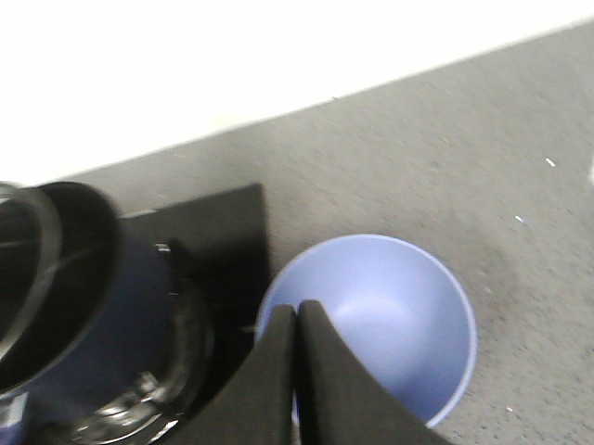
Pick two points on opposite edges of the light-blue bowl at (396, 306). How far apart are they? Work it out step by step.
True size ≈ 14.9 cm
Edges: (286, 266), (474, 363)
Size in the image = √((474 − 286)² + (363 − 266)²) = 212 px
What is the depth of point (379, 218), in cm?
44.6
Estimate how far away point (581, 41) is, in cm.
50.8
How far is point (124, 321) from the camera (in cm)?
30.9
